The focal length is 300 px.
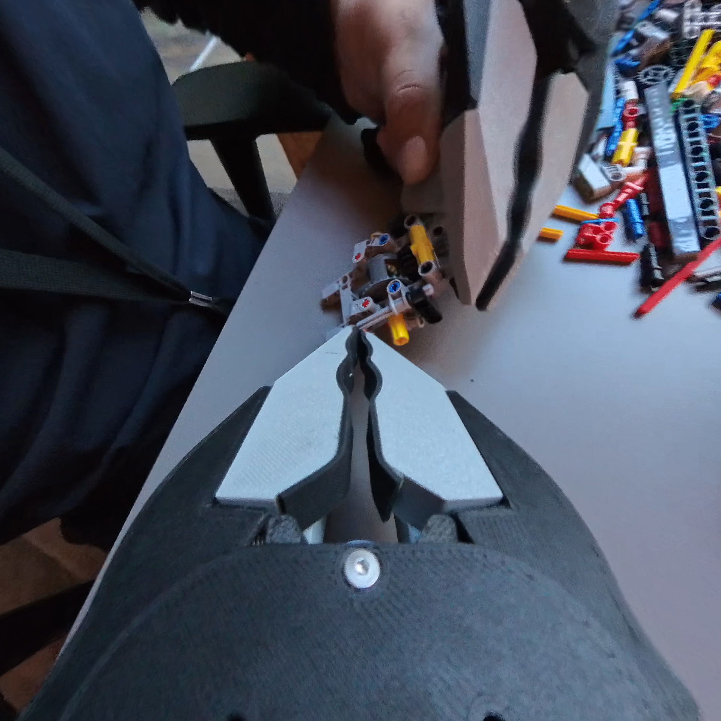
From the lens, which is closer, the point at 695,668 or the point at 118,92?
the point at 695,668

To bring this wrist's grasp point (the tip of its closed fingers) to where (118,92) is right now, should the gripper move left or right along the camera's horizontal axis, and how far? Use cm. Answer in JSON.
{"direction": "left", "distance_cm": 14.2}

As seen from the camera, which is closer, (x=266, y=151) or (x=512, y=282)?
(x=512, y=282)

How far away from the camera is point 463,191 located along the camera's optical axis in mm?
108

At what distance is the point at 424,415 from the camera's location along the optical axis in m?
0.086

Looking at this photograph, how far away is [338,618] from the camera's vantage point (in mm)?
44

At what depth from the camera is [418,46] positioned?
0.419 ft

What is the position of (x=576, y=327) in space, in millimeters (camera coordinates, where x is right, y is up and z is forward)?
(108, 17, 151)

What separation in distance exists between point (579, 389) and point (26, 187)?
0.890 feet

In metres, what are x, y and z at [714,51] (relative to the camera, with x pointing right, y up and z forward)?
(0.205, 0.179, 0.175)

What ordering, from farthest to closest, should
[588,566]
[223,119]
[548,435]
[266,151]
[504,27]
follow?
[266,151], [223,119], [548,435], [504,27], [588,566]

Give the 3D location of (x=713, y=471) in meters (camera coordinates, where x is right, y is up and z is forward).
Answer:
(0.141, -0.044, 0.120)

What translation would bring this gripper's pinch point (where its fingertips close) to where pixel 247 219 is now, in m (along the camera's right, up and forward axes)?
(-0.125, 0.143, 0.184)

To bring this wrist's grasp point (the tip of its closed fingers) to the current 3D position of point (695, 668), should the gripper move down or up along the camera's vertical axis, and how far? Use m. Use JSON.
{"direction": "down", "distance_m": 0.119}

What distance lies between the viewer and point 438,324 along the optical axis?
0.552 feet

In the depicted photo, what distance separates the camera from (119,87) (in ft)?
0.584

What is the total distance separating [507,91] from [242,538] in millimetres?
154

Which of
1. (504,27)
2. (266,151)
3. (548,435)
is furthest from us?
(266,151)

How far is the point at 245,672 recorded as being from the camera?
1.56 inches

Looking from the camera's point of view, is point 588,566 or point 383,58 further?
point 383,58

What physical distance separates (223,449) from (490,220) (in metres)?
0.114

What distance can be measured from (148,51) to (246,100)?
11.7 cm

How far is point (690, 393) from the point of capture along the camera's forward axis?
131mm

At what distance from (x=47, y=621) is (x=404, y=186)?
1.643 feet

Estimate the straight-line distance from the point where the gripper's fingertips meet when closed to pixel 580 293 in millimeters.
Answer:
116

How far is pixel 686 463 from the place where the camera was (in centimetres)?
12.3

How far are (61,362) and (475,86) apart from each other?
0.780 ft
